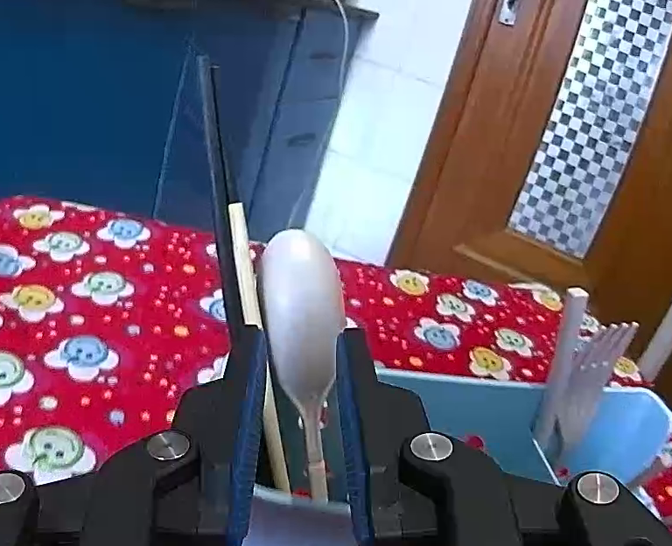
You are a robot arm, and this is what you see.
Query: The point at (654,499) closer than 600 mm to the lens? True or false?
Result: True
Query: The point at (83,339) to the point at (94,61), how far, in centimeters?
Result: 52.4 cm
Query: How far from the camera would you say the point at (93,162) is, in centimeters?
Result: 75.7 cm
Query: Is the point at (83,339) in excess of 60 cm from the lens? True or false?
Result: False
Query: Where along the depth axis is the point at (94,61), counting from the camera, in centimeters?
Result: 65.4 cm
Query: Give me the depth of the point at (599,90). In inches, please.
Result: 50.3 in
